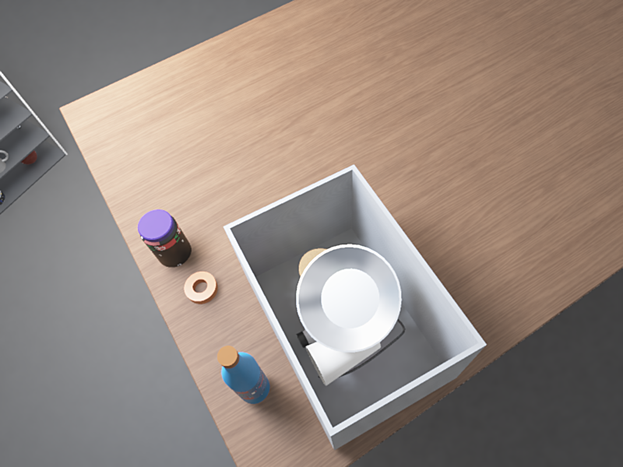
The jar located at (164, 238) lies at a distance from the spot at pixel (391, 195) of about 505 mm.
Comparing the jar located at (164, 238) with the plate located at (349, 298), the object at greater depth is the jar.
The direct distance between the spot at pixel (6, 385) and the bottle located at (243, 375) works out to 1365 mm.
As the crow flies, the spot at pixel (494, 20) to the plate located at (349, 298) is 1015 mm.
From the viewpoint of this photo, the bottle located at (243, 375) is 746 mm away.
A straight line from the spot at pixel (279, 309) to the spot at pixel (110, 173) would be 566 mm long.
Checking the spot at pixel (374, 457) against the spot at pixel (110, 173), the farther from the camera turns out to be the spot at pixel (374, 457).
